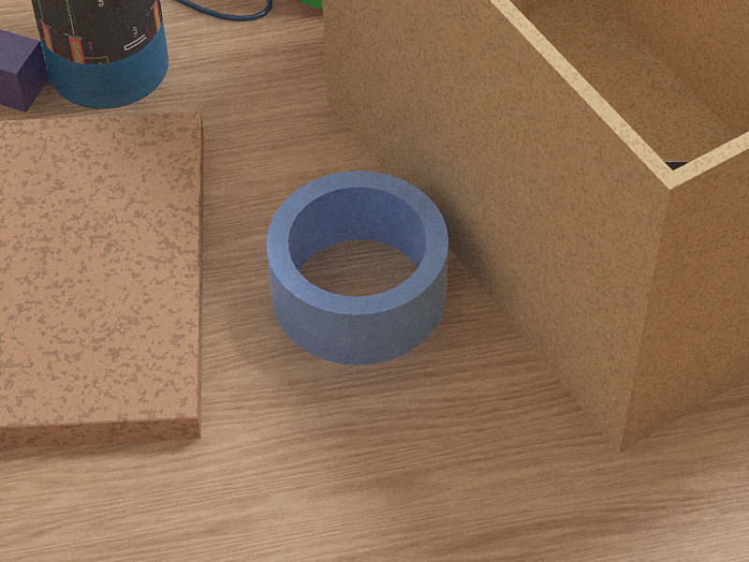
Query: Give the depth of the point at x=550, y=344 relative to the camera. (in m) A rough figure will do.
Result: around 0.97 m
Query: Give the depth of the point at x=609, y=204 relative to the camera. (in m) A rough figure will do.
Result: around 0.83 m
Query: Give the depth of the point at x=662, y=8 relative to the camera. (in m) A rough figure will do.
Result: around 1.09 m
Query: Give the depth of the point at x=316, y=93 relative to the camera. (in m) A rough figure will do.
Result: around 1.11 m
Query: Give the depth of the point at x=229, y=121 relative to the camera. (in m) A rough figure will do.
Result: around 1.09 m
